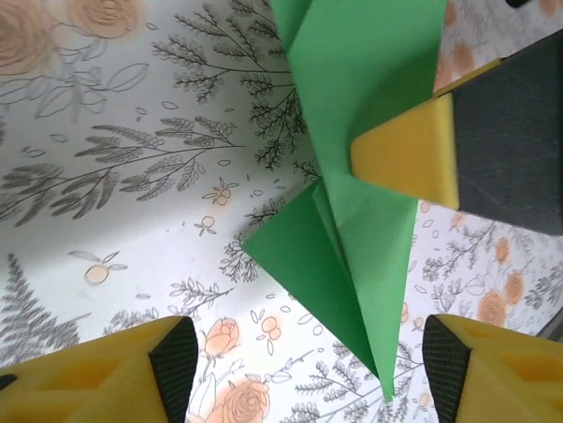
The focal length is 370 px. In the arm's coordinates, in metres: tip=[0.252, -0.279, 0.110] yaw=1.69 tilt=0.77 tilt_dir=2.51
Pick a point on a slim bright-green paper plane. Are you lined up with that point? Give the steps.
Slim bright-green paper plane: at (360, 34)
Where the gripper would land if it went straight down: (198, 285)
Error right in the picture ≈ 0.028 m
Error up in the picture ≈ 0.092 m
Picture right, in the arm's axes = (cos(yaw), sin(yaw)) = (cos(1.69), sin(1.69)) = (-0.119, 0.993)
Picture up, in the arm's axes = (-sin(yaw), cos(yaw)) = (-0.993, -0.119)
Move = error right × picture right + error up × picture up = 0.028 × (-0.119, 0.993) + 0.092 × (-0.993, -0.119) = (-0.095, 0.017) m
New position = tip + move = (0.252, -0.279) + (-0.095, 0.017) = (0.157, -0.262) m
Distance to move = √((-0.095)² + 0.017²) = 0.097 m
Lined up (within 0.02 m)? 0.097 ≥ 0.02, so no
